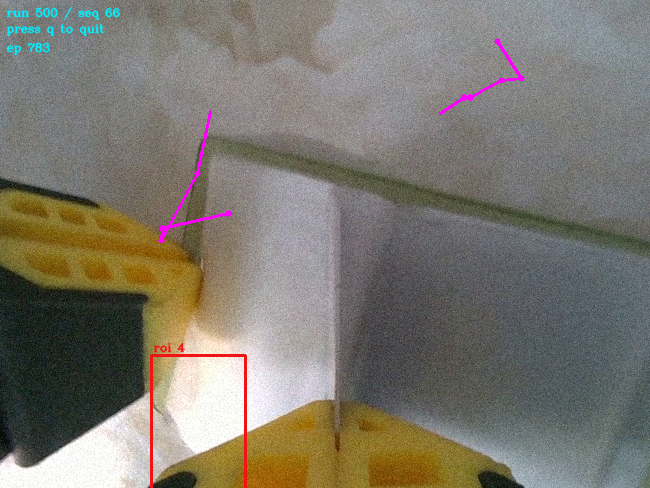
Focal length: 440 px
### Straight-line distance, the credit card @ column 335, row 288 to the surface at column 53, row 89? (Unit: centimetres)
Around 15.2 centimetres.

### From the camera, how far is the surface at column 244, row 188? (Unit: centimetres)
That's 15.1 centimetres.

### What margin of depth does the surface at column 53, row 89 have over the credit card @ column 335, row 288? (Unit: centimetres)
Estimated 5.6 centimetres.

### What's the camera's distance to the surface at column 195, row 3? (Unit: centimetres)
It's about 15.6 centimetres away.

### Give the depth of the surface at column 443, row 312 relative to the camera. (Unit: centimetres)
Somewhere near 12.4 centimetres.

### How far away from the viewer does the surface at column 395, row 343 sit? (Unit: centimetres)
Roughly 13.0 centimetres from the viewpoint.

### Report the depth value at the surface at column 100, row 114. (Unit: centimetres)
Roughly 17.8 centimetres from the viewpoint.

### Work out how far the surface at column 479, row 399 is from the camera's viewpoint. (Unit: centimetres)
Roughly 12.1 centimetres from the viewpoint.

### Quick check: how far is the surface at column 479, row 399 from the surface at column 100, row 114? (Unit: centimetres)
Around 17.2 centimetres, point to point.

